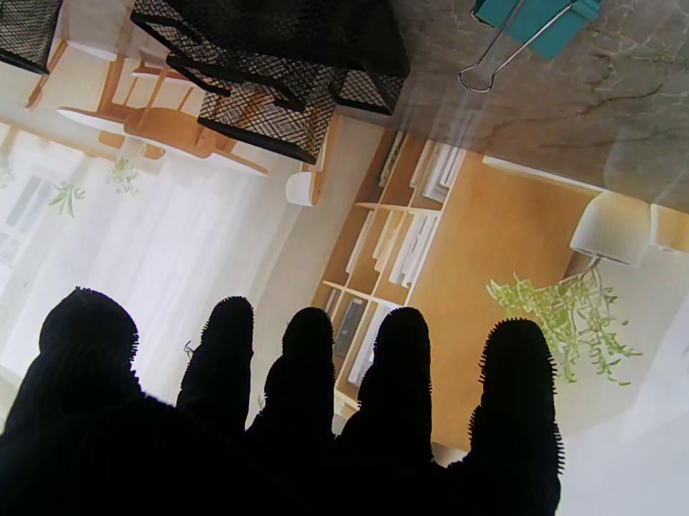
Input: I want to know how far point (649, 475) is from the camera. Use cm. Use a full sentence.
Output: Point (649, 475) appears at a camera distance of 48.0 centimetres.
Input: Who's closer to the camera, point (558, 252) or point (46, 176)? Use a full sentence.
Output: The nearer to the camera, of point (558, 252) and point (46, 176), is point (558, 252).
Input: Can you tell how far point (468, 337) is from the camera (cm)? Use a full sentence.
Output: Measured from the camera, point (468, 337) is 49.8 centimetres away.
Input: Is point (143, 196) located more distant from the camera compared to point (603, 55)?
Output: Yes
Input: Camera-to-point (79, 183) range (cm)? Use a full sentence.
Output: Judging by eye, point (79, 183) is 57.9 centimetres from the camera.
